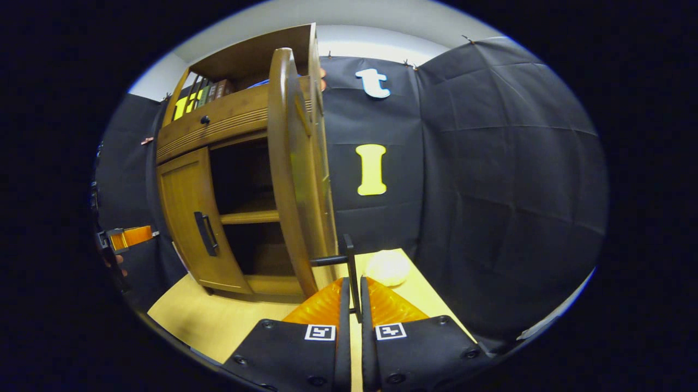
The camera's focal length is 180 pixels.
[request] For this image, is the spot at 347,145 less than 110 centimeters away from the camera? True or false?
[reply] True
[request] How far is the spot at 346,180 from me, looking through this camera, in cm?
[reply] I'd estimate 90.0 centimeters.
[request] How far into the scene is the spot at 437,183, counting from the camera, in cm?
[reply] Maybe 89.5 centimeters.
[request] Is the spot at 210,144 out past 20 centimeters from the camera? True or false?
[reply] True
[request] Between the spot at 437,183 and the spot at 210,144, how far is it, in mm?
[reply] Close to 1018 millimeters.
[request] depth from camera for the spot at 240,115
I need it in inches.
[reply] Roughly 11.8 inches.
